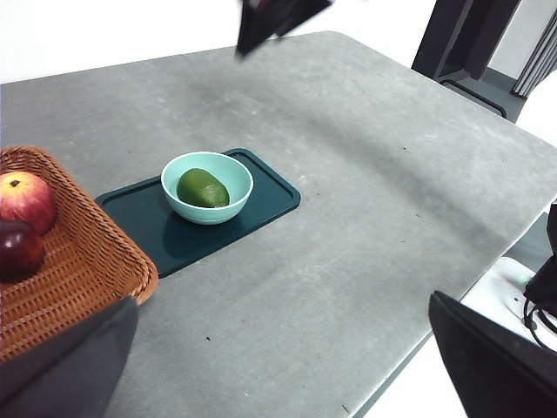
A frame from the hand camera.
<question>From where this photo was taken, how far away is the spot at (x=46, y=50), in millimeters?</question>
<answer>742mm or so.</answer>
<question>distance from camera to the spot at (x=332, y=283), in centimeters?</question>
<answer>Its depth is about 51.6cm.</answer>
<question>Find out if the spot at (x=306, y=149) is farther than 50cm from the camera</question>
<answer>yep</answer>
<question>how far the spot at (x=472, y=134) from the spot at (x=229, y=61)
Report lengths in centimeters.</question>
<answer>~58.9cm</answer>
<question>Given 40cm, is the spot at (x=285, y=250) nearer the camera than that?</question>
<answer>nope</answer>
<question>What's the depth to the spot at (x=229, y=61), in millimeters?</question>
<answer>It's roughly 955mm from the lens.</answer>
